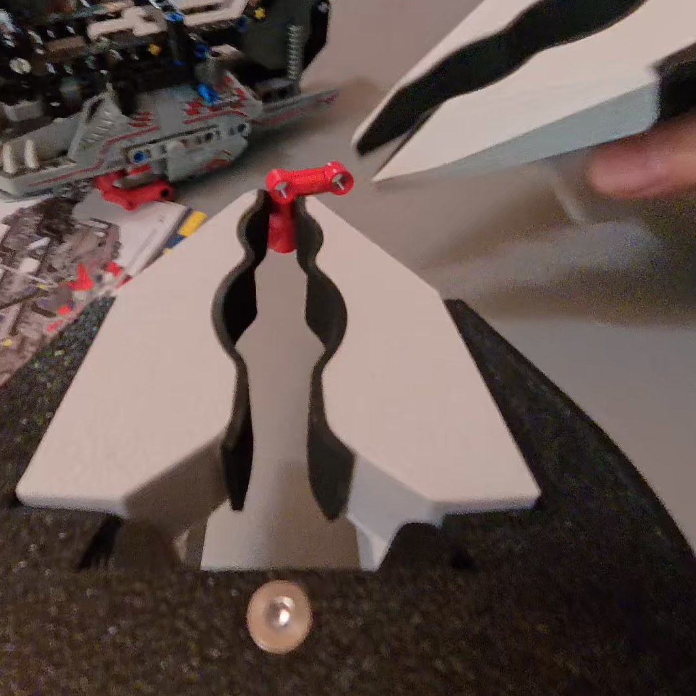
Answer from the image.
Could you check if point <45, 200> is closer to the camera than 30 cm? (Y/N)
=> Y.
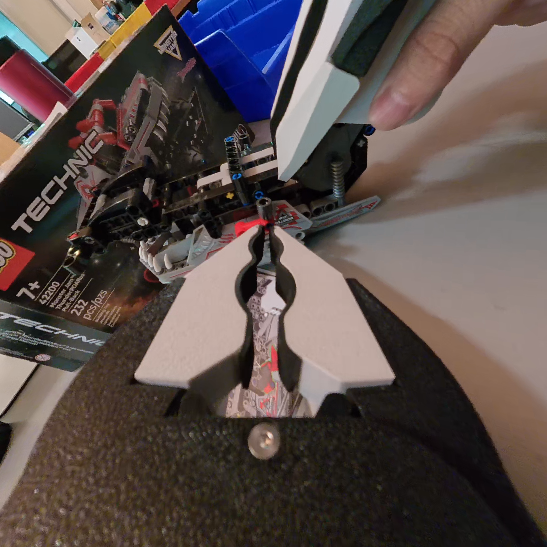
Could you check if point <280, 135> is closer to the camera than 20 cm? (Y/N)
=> Y.
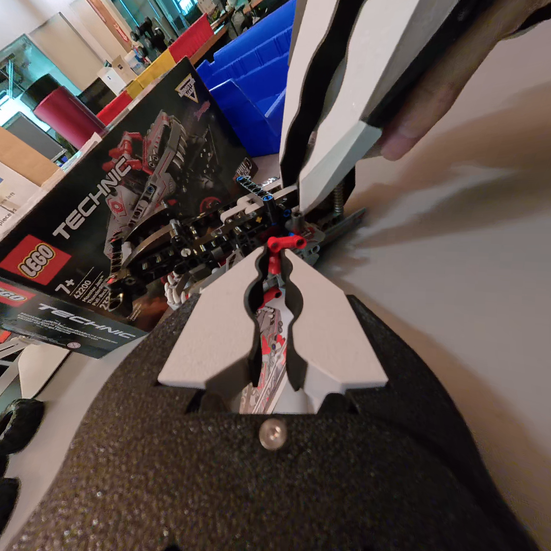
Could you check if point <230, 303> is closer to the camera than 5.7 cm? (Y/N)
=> N.
